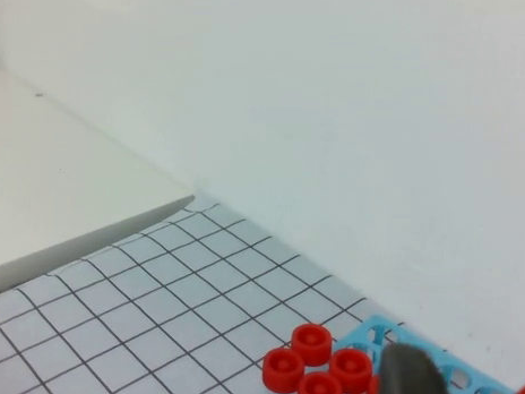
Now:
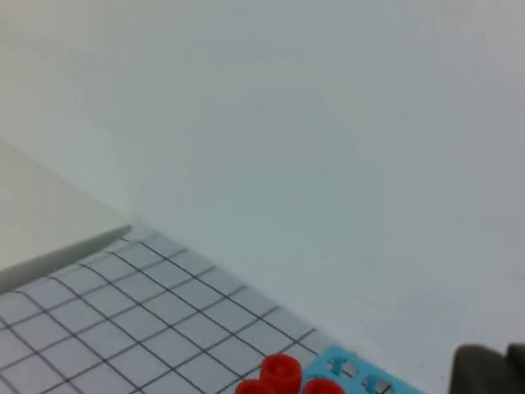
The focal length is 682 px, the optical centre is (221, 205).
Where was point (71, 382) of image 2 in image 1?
[126, 344]
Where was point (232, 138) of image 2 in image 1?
[281, 110]
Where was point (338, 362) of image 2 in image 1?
[381, 331]
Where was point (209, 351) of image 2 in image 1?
[257, 318]
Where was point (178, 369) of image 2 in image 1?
[226, 335]
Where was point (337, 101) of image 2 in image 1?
[379, 70]
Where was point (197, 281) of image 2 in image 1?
[252, 250]
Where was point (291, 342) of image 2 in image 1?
[339, 310]
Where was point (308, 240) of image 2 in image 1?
[356, 210]
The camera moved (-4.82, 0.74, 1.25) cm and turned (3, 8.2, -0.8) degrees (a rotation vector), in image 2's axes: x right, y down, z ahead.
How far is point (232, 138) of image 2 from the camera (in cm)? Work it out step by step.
Same point in image 1: (281, 110)
Lens distortion: small
Corrected for the turn = (281, 110) rotated by (-3, -8.2, 0.8) degrees = (184, 147)
Shift in x = 184 - 232 = -48 px
Pixels from centre = 184 - 221 = -37 px
Depth = (focal length * move right - pixels from centre * move ahead) / shift = (682 * (-4.82) - (-37) * 1.25) / (-48) = (-3287.24 - (-46.25)) / (-48) = -3240.99 / (-48) = 67.5 cm
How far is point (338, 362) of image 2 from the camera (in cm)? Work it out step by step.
Same point in image 1: (381, 331)
Lens distortion: small
Corrected for the turn = (381, 331) rotated by (-3, -8.2, 0.8) degrees = (280, 367)
Shift in x = 280 - 338 = -58 px
Pixels from centre = 280 - 221 = 59 px
Depth = (focal length * move right - pixels from centre * move ahead) / shift = (682 * (-4.82) - 59 * 1.25) / (-58) = (-3287.24 - 73.75) / (-58) = -3360.99 / (-58) = 57.9 cm
